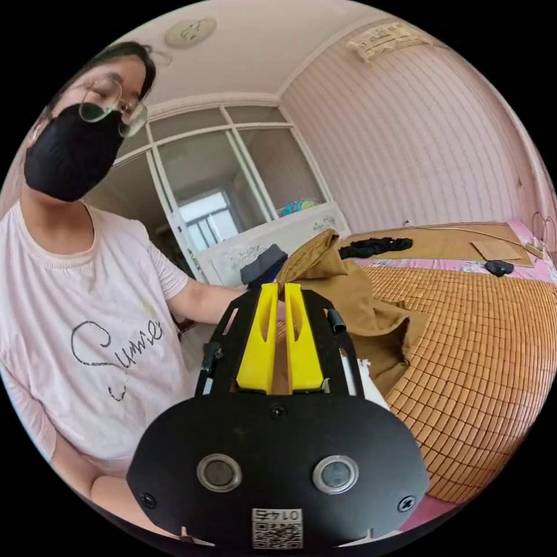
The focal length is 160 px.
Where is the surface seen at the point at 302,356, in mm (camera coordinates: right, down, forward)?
(11, 32, 67)

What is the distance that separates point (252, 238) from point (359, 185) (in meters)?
1.791

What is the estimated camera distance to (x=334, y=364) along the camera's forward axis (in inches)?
2.48

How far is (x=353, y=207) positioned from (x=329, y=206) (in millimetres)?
389

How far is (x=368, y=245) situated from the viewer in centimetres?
141.7

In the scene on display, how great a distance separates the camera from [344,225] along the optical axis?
240.8cm

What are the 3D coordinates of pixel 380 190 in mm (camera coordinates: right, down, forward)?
(1437, -1281, 1789)

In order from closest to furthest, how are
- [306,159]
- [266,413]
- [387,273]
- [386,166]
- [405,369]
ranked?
[266,413] < [405,369] < [387,273] < [386,166] < [306,159]

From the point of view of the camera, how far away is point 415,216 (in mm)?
1543

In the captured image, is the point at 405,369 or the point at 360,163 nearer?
the point at 405,369

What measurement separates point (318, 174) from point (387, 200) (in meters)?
1.259

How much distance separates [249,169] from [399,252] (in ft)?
6.745

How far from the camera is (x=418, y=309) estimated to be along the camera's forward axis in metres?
0.537

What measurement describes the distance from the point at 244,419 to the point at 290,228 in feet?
6.986

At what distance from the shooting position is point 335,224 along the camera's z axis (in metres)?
2.333

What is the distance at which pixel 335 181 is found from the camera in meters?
2.296

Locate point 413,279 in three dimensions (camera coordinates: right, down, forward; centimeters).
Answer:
(77.1, -1.9, 73.4)

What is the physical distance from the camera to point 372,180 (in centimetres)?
179.3

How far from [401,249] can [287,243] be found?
129.6cm

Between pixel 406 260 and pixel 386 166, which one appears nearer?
pixel 406 260

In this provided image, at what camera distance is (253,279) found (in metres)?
1.173

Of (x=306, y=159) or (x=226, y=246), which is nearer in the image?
(x=226, y=246)

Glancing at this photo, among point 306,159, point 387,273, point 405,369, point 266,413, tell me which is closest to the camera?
point 266,413
